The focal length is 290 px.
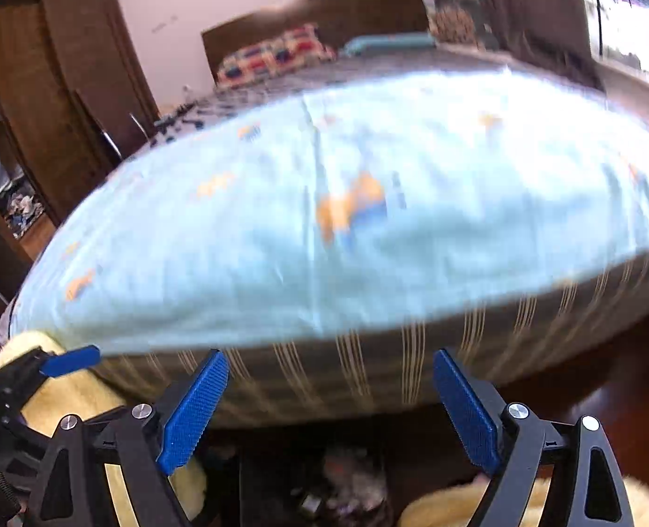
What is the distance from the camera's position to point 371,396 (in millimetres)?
214

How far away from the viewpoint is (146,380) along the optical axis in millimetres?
214

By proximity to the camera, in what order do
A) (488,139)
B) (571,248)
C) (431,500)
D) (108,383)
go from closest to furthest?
(571,248) < (488,139) < (108,383) < (431,500)

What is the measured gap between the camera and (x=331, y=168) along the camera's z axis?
0.730 feet

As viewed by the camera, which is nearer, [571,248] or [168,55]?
[571,248]

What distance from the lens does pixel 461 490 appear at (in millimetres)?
263

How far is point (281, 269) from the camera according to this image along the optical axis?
17.2cm

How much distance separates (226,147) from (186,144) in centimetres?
21.8

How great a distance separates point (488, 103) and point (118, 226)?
495mm

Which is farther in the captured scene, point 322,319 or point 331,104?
point 331,104

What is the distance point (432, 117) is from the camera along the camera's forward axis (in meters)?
0.26

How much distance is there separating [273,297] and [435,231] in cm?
10.3

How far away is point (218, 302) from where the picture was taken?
6.96 inches

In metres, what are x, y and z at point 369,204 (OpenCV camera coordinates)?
(0.028, -0.037, 0.176)

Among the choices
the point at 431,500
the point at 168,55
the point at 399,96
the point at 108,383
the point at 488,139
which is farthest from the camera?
the point at 168,55

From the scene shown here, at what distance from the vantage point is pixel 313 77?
80.7 centimetres

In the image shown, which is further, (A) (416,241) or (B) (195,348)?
(B) (195,348)

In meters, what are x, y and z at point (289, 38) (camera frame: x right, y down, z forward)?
(-0.200, -1.275, 1.260)

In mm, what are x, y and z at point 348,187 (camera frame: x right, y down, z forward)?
(16, -52, 193)

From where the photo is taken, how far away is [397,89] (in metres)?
0.43

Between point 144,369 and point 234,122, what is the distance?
502 millimetres

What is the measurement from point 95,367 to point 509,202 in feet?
1.31

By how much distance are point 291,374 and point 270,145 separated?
26.7cm
